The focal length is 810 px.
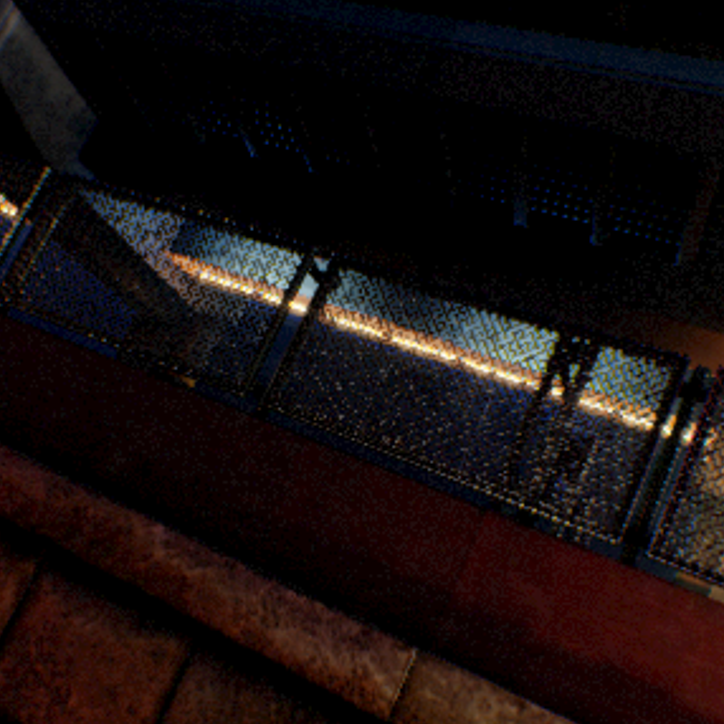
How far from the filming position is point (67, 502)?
4.91m

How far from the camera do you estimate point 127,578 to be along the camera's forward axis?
4.63 meters

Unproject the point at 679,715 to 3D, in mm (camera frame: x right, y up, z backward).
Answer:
(1586, -1795, -4036)

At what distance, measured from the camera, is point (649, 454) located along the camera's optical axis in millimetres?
4643

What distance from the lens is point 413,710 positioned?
3.99m

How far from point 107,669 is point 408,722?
6.09ft

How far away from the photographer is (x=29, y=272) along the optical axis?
6516 millimetres

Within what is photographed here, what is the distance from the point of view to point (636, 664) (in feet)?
13.7

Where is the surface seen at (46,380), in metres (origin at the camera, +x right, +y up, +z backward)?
(-2.29, -0.16, -5.75)

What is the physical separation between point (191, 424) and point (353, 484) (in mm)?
1214

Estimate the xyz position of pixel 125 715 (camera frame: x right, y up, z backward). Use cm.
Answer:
(-138, -206, -449)

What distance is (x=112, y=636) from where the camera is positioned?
15.4ft

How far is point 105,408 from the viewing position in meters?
5.54

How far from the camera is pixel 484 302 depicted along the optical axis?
5243mm
